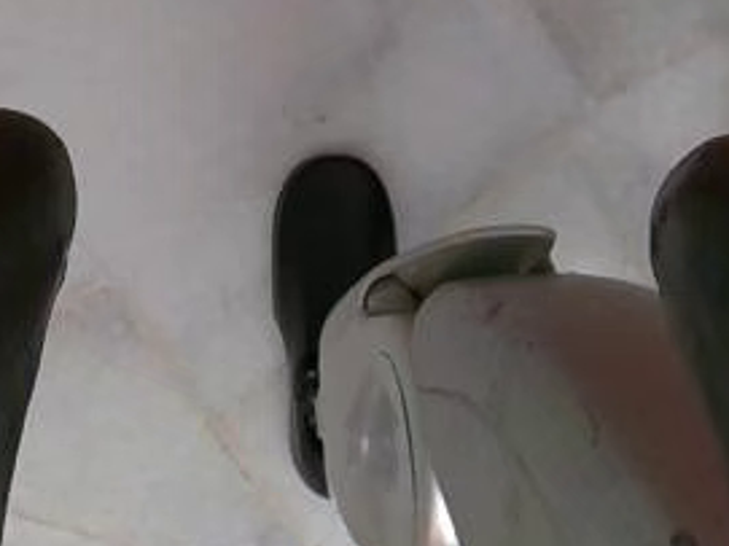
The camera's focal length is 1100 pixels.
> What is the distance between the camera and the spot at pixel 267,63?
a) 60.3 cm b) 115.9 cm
a)
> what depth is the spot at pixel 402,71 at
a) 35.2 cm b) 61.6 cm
b)
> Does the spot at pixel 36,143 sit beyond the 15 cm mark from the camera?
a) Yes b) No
b)
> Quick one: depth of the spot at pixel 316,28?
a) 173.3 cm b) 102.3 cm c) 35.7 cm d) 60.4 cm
d)
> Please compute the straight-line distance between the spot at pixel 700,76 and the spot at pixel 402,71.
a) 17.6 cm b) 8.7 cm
a)
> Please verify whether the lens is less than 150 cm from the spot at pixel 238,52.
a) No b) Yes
b)
